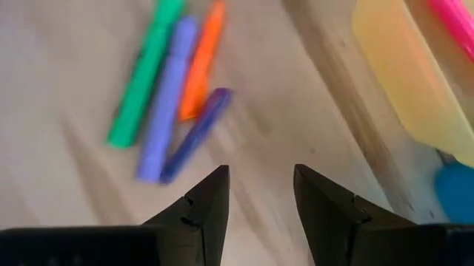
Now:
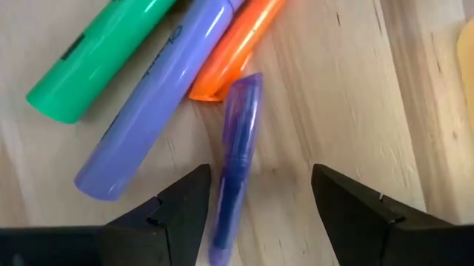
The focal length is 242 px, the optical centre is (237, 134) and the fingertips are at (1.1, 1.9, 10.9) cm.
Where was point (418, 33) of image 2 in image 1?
[321, 26]
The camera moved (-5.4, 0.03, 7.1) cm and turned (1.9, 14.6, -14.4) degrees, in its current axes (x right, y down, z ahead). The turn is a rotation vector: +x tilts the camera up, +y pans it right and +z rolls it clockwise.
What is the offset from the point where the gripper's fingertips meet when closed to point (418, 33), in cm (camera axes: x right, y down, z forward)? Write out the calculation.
Same point in image 1: (321, 26)
Lens distortion: small
With the camera's turn undone = (321, 26) rotated by (-1.9, -14.6, 14.4) degrees = (277, 57)
Shift in x = 277 - 418 = -141 px
Pixels from centre = 277 - 237 = 40 px
Depth = (focal length * move right - pixels from centre * move ahead) / shift = (242 * (-5.4) - 40 * 7.1) / (-141) = (-1306.8 - 284) / (-141) = -1590.8 / (-141) = 11.3 cm
Right of the camera ≈ 8.6 cm
Down from the camera ≈ -4.8 cm
From the fingertips = (right, down, depth) - fingertips = (8.6, -4.8, 11.3) - (1.1, 1.9, 10.9) = (7.5, -6.7, 0.4) cm
Between the fingers? no
